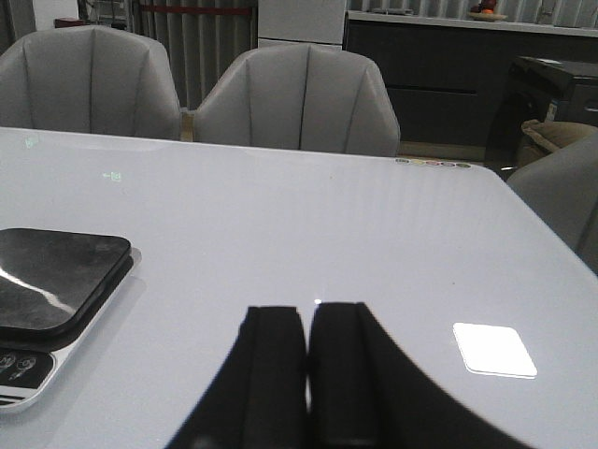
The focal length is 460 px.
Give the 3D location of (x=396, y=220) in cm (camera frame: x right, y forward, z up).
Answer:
(13.6, 62.4, -0.9)

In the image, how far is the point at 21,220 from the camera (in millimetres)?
555

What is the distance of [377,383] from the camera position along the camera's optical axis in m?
0.08

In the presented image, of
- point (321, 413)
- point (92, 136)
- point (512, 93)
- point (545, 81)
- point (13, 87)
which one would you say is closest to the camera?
point (321, 413)

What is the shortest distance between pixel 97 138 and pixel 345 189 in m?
0.48

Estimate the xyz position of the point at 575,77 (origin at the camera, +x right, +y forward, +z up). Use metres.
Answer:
(0.941, 1.566, 0.460)

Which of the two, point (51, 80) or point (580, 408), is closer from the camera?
point (580, 408)

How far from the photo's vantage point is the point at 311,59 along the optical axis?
1143 millimetres

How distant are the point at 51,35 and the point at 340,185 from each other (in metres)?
0.86

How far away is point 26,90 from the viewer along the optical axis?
110.6 cm

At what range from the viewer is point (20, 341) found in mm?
332

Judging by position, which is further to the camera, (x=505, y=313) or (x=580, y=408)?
(x=505, y=313)

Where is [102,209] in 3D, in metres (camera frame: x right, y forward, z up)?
(-0.250, 0.598, 0.006)

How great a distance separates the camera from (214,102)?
1.08 meters

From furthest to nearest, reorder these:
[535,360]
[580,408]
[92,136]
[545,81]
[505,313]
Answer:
[545,81], [92,136], [505,313], [535,360], [580,408]

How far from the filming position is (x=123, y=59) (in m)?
1.12

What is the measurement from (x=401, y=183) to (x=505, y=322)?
1.136ft

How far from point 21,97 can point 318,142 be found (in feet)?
2.34

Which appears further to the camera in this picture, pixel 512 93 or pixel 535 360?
pixel 512 93

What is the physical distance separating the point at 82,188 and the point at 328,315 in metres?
0.62

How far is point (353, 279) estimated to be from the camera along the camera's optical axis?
0.49 m

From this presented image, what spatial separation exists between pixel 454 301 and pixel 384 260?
3.64 inches

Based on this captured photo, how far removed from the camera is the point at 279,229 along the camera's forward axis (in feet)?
1.89
